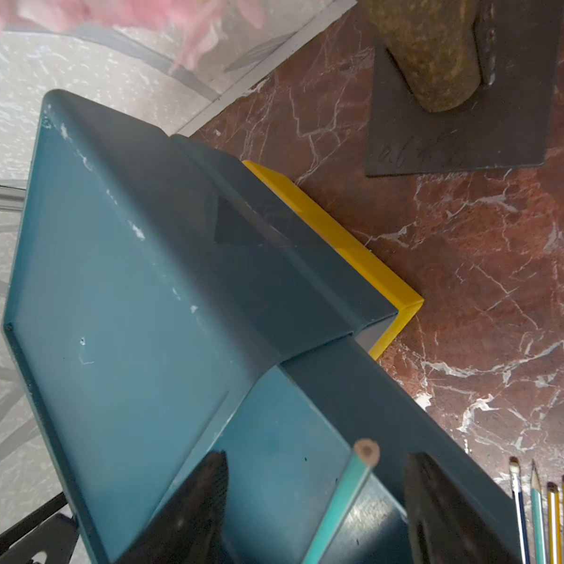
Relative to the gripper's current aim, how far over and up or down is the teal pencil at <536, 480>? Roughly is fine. right by 17 cm and down by 15 cm
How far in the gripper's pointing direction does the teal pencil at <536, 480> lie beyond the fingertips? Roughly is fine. 10 cm
